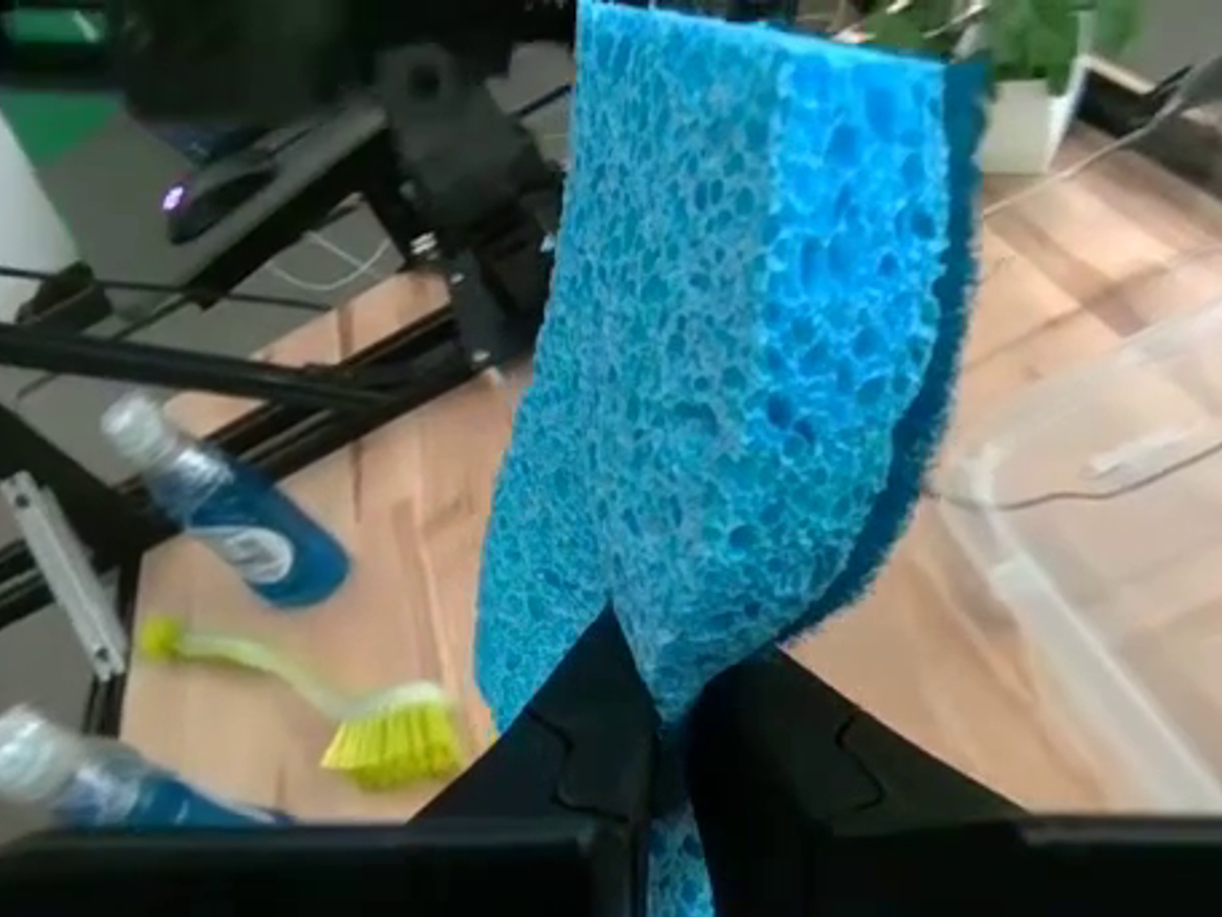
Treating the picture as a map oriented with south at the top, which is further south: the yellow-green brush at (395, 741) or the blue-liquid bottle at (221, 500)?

the blue-liquid bottle

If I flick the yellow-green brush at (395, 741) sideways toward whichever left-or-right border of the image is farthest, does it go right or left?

right

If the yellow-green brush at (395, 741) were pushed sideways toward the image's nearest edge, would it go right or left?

left

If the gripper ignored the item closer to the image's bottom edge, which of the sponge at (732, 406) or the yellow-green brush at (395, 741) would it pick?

the sponge

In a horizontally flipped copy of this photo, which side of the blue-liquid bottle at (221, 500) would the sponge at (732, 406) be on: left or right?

left

